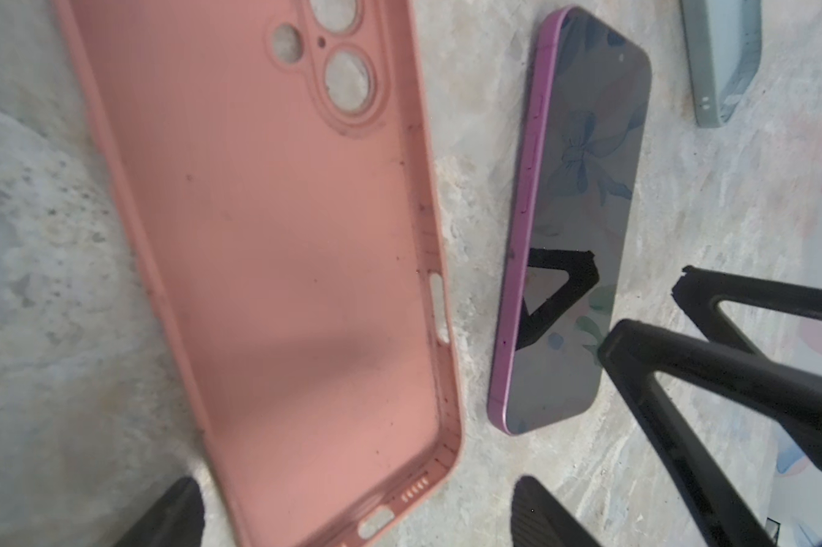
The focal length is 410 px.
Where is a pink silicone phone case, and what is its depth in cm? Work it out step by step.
Position in the image: (275, 196)
Opposite edges: (137, 260), (430, 173)
Apparent size = √((430 − 137)² + (260 − 173)²) = 306 px
Real size ≈ 7.9 cm
Depth = focal length × real size ÷ apparent size = 410 × 7.9 ÷ 306 = 10.6 cm
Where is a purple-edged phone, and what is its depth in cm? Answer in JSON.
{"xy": [593, 74], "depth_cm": 15.2}
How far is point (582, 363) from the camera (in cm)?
18.4
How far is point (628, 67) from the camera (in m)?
0.164
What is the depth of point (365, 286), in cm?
11.8
